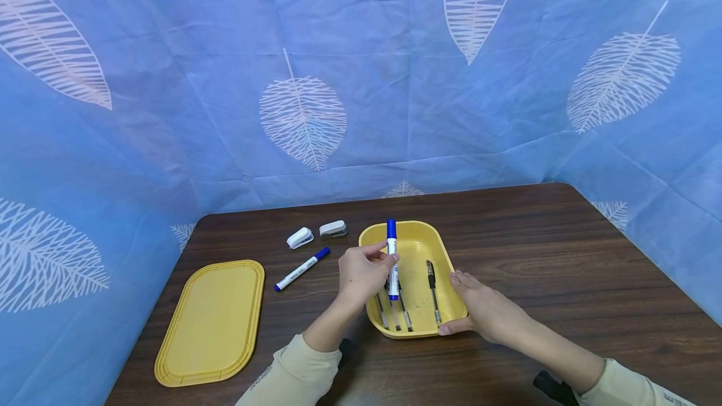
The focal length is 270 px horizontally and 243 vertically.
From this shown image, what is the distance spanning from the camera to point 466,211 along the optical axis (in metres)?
0.66

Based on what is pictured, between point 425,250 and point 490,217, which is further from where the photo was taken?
point 490,217

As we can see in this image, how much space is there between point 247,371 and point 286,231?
32.1cm

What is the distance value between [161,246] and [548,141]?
3.028ft

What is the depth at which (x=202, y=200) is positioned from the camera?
690 millimetres

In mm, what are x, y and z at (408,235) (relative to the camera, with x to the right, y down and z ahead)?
(124, 80, 604)

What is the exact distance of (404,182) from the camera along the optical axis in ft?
2.20

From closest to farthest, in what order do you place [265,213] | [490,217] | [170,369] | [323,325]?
[323,325] → [170,369] → [490,217] → [265,213]

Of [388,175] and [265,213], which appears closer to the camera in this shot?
[388,175]

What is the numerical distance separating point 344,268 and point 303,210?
381 millimetres

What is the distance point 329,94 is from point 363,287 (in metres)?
0.37

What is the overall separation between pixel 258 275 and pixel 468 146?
0.55 m

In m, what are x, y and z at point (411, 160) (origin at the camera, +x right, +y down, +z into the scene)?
(0.134, -0.109, 0.617)

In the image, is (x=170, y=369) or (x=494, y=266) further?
(x=494, y=266)

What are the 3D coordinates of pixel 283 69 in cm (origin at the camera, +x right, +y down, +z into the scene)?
(-11.6, -24.9, 45.0)

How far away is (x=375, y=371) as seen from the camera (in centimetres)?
43.0

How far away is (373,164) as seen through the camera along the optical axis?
24.63 inches

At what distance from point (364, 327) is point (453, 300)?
173 millimetres

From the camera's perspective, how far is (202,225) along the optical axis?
2.366 ft

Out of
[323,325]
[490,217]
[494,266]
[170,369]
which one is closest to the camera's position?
[323,325]

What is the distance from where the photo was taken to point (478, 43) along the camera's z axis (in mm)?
426

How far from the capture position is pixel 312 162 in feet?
1.97

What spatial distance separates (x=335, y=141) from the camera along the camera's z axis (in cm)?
56.7
